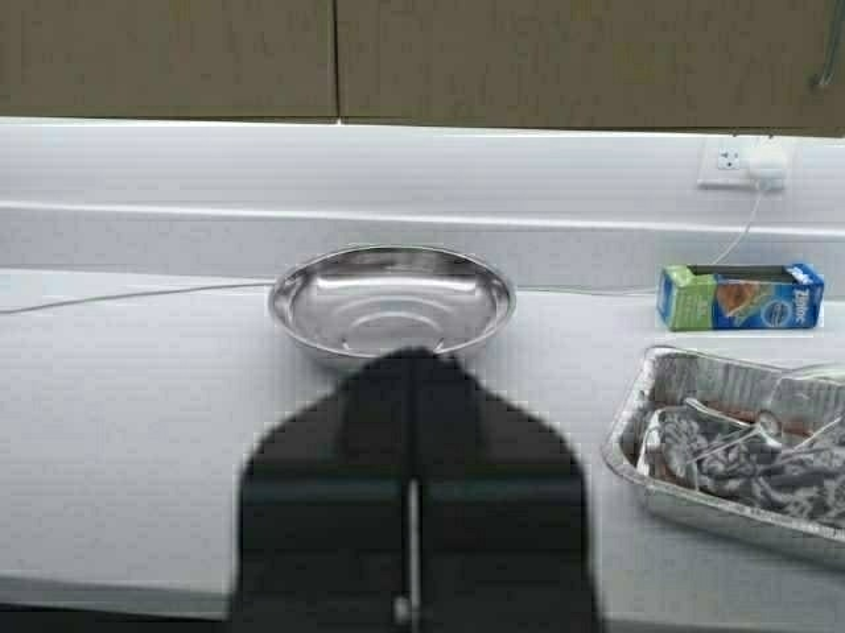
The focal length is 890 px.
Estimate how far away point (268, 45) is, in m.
0.693
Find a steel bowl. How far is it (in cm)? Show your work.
Pixel: (392, 301)
Endpoints: (277, 321), (507, 282)
Apparent span = √((507 − 277)² + (321 − 282)²) = 233 px
Real span ≈ 26.2 cm
Depth = focal length × real span ÷ apparent span = 890 × 26.2 ÷ 233 = 100.1 cm
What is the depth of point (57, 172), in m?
1.077
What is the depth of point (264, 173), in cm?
106.1
